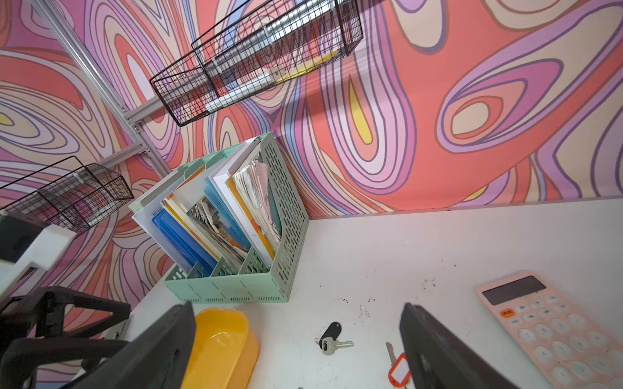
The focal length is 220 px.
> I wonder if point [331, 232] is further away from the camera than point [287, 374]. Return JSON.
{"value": true}
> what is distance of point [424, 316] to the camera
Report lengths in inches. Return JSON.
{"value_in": 3.2}
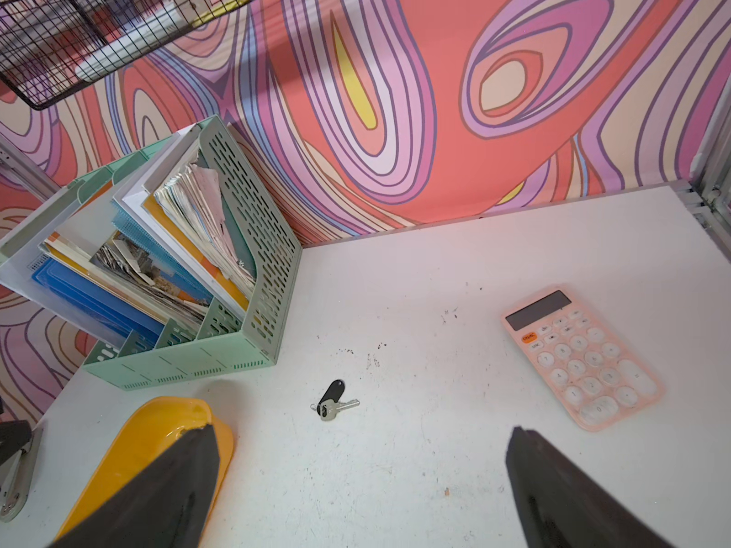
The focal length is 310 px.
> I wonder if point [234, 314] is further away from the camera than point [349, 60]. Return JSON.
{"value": true}
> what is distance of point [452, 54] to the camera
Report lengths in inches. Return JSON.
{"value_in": 16.3}
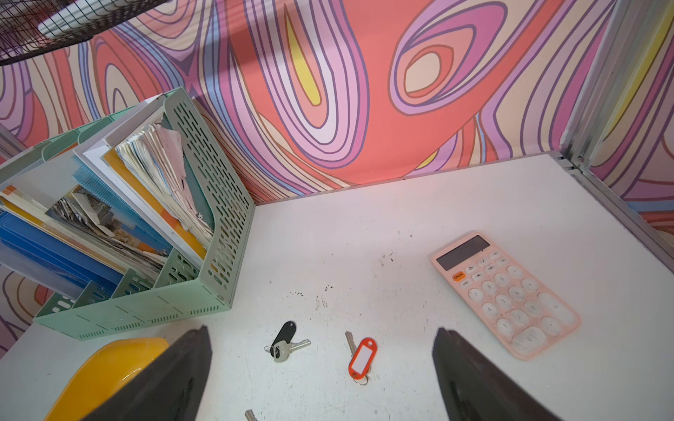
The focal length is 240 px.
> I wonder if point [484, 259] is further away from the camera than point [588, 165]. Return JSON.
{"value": false}
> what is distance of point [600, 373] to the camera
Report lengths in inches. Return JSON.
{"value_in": 9.1}
